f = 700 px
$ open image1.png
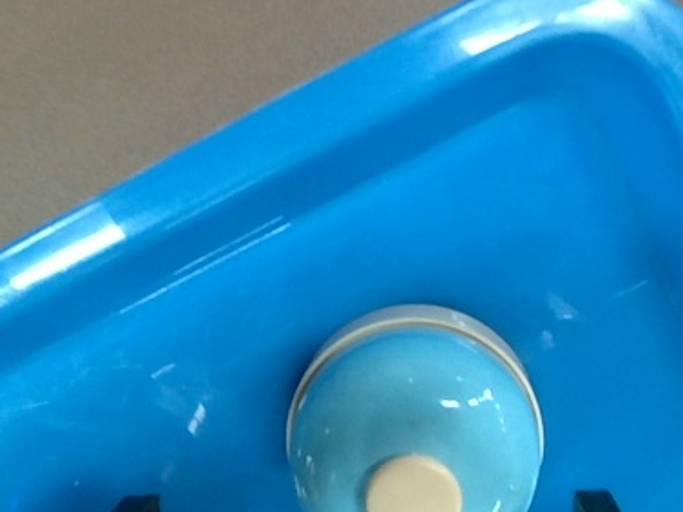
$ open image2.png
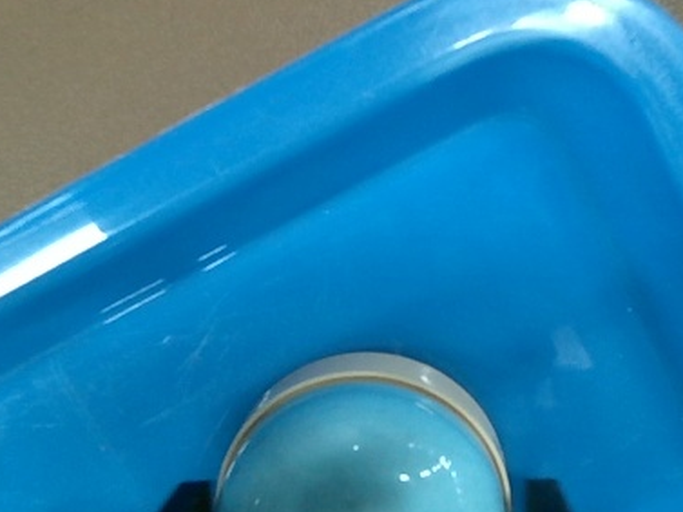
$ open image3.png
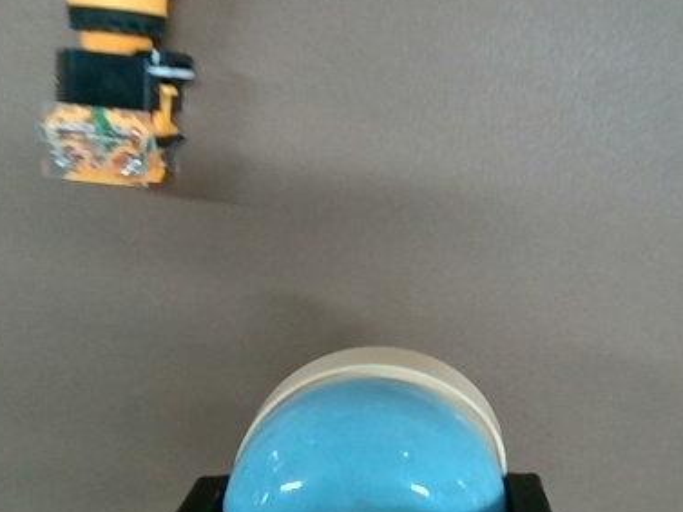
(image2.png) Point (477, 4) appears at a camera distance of 11.6 centimetres.
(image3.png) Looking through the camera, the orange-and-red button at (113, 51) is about 21.7 centimetres away.
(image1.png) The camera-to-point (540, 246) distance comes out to 17.5 centimetres.
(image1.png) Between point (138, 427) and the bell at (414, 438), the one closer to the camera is the bell at (414, 438).
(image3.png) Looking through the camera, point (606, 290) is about 23.3 centimetres away.
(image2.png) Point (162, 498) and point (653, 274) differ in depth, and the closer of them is point (653, 274).
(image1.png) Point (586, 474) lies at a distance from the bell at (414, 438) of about 6.4 centimetres.
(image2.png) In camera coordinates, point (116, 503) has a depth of 17.1 centimetres.
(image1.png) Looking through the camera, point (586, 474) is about 18.2 centimetres away.
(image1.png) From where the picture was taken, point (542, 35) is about 13.8 centimetres away.
